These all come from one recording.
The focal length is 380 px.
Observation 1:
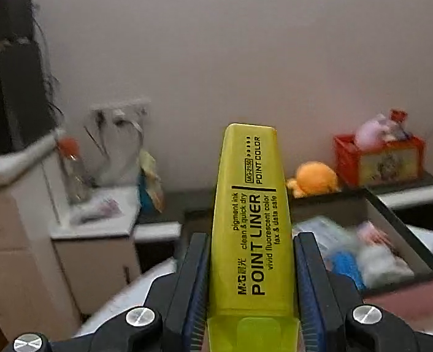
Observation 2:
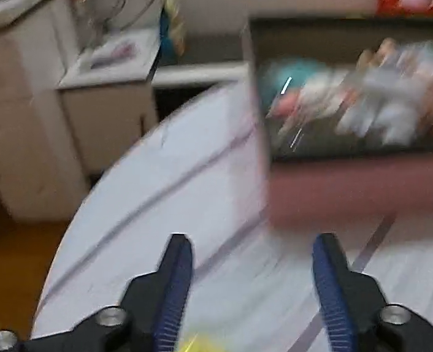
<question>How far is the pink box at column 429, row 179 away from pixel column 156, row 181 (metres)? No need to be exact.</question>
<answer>0.2 m.</answer>
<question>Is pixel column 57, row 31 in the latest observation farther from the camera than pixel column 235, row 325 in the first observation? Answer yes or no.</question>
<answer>Yes.</answer>
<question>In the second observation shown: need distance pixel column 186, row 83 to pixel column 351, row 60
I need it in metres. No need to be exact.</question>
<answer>0.7 m.</answer>
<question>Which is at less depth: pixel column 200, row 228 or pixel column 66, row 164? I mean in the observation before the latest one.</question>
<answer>Pixel column 200, row 228.</answer>
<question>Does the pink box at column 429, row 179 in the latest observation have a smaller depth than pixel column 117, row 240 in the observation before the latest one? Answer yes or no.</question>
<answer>Yes.</answer>
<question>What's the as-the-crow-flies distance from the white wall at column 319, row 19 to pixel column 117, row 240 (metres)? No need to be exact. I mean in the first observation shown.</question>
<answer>1.1 m.</answer>
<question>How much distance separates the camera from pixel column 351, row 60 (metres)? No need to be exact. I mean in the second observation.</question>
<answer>0.4 m.</answer>
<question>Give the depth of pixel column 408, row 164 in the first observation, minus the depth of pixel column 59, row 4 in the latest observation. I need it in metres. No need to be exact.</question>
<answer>0.3 m.</answer>
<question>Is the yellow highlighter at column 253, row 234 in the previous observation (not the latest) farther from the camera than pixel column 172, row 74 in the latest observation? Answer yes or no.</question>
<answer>No.</answer>
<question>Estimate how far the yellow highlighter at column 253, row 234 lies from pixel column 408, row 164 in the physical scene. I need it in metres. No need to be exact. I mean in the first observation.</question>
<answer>1.4 m.</answer>
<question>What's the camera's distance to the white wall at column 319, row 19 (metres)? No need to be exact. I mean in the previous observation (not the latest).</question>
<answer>1.4 m.</answer>
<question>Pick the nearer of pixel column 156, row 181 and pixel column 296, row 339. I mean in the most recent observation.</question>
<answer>Pixel column 296, row 339.</answer>
